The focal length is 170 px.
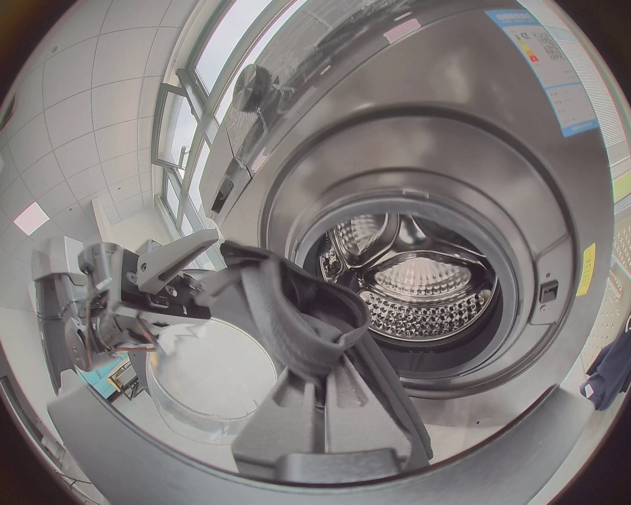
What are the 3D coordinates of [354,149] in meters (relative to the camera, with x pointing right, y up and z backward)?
(0.035, 0.093, -0.138)

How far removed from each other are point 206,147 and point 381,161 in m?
2.040

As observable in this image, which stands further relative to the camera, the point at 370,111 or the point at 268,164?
the point at 268,164

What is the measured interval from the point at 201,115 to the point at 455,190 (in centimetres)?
197.2

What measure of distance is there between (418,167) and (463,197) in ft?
0.144

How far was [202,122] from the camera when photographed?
1.133 metres

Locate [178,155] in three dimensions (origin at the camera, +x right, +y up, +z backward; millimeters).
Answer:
(-1979, 1392, -1834)

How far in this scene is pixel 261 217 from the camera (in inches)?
9.74

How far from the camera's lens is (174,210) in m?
2.847

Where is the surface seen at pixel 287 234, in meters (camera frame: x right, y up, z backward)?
(-0.042, 0.025, -0.246)

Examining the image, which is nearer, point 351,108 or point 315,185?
point 351,108

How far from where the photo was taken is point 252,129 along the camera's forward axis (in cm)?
16.6

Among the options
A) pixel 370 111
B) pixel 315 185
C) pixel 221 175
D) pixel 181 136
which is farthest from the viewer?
pixel 181 136

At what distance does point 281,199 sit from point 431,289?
475 mm

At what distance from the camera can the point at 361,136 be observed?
12.7 centimetres

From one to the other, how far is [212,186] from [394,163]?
0.305 metres

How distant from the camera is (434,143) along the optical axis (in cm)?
10.0

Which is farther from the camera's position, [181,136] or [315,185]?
[181,136]

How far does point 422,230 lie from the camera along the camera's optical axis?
14.92 inches

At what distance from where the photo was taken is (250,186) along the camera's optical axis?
0.224m

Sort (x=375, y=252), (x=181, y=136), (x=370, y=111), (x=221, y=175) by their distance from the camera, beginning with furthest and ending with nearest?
1. (x=181, y=136)
2. (x=375, y=252)
3. (x=221, y=175)
4. (x=370, y=111)

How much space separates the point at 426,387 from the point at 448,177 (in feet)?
1.141

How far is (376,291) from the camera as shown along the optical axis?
54.5 cm
